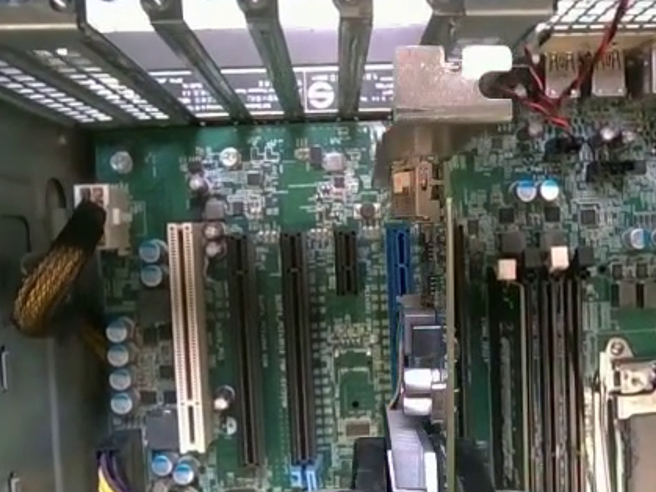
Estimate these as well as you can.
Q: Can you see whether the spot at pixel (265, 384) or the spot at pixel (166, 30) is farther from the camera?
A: spot at pixel (265, 384)
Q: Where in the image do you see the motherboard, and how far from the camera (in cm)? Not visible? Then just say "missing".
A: (295, 199), 24 centimeters
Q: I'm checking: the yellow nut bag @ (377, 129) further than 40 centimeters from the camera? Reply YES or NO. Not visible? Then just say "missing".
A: missing
